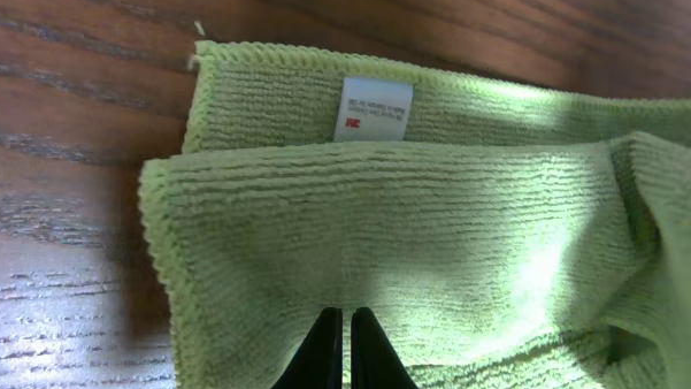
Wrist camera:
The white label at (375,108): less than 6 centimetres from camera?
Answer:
no
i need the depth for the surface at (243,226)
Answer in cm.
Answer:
7.8 centimetres
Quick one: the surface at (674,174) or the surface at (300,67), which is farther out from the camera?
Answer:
the surface at (674,174)
